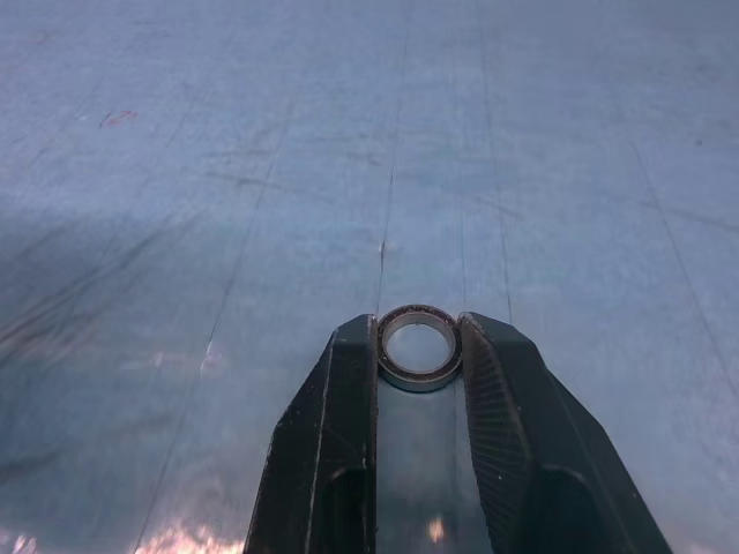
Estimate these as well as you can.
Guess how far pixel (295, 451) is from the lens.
2.5 inches

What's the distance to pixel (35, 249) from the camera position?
5.0 inches

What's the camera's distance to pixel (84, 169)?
5.8 inches

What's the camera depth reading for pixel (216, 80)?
7.1 inches

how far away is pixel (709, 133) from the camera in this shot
6.3 inches

